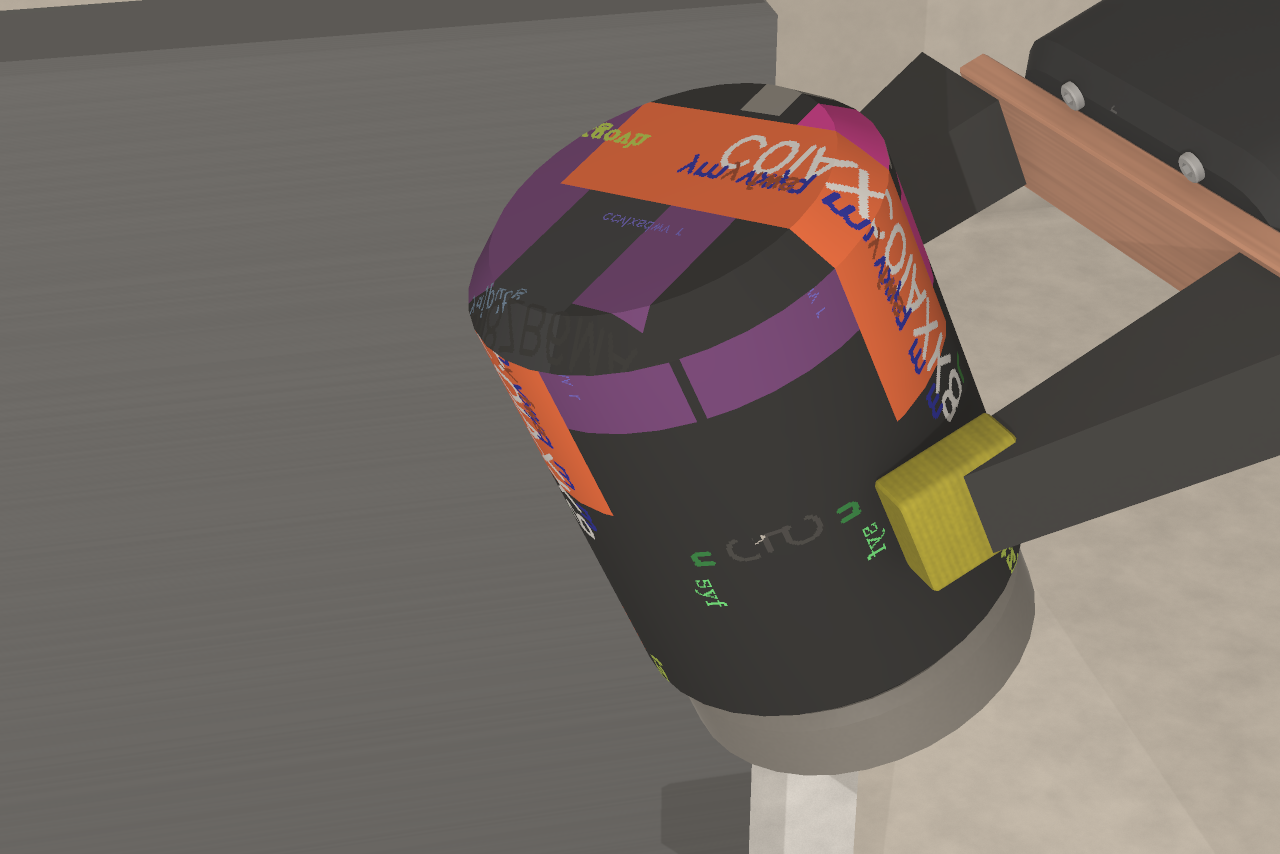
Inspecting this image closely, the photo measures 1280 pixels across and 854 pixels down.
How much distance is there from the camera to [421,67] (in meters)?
0.879

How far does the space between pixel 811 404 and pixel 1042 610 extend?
6.988ft

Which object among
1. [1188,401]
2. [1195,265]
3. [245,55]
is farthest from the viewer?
[245,55]

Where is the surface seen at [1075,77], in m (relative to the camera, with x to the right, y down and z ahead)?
(0.073, -0.059, 0.388)

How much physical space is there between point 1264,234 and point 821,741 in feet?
0.347

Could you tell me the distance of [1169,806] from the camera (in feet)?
7.017

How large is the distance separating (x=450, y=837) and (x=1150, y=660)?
140.7 centimetres

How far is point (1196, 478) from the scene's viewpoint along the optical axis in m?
0.340

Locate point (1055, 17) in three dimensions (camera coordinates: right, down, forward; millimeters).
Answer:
(565, -557, 3138)

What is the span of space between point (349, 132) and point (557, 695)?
29.1 cm

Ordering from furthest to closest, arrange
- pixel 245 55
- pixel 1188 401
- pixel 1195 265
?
pixel 245 55 > pixel 1195 265 > pixel 1188 401

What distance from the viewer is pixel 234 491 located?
95.2 cm

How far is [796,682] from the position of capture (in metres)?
0.361

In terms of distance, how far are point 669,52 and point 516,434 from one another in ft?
0.579

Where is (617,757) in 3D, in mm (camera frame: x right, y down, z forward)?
(-10, 153, 1068)

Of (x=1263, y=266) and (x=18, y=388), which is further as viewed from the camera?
(x=18, y=388)

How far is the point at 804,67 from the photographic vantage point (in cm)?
310.7

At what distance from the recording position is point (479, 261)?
356 mm

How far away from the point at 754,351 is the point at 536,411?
0.038 m

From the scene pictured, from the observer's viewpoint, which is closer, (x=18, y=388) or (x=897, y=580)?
(x=897, y=580)

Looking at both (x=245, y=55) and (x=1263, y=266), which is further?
(x=245, y=55)

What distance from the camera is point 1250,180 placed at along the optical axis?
0.350 m

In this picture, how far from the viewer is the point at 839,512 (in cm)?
34.1
